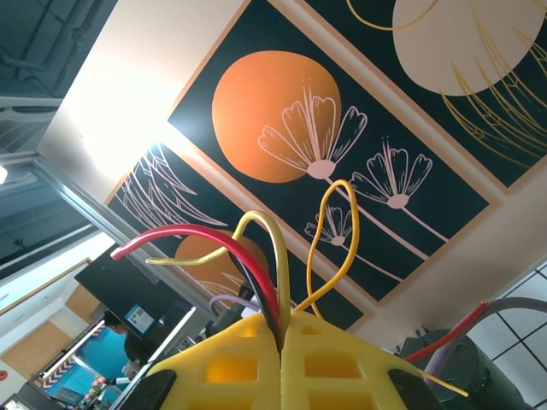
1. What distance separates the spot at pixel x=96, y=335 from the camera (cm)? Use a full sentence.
Looking through the camera, the spot at pixel x=96, y=335 is about 360.6 cm away.
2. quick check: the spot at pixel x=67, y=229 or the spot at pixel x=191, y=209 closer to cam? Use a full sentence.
Measured from the camera, the closer of the spot at pixel x=67, y=229 and the spot at pixel x=191, y=209 is the spot at pixel x=191, y=209.
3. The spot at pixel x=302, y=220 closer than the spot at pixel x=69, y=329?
yes
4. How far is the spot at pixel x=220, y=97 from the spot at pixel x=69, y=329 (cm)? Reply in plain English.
Straight-line distance, the spot at pixel x=220, y=97 to the spot at pixel x=69, y=329: 439.1 cm.
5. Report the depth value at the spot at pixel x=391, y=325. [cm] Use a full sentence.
The distance between the lens and the spot at pixel x=391, y=325 is 75.8 cm.
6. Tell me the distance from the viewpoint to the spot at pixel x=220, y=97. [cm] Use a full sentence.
Seen from the camera, the spot at pixel x=220, y=97 lies at a depth of 67.8 cm.
